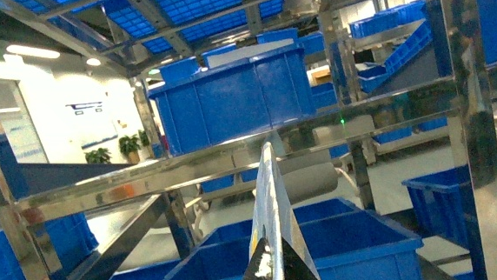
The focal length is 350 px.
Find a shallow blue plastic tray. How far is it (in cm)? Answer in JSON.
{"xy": [245, 96], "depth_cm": 76.3}
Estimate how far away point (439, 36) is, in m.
0.432
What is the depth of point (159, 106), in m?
0.789
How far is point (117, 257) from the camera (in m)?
0.873
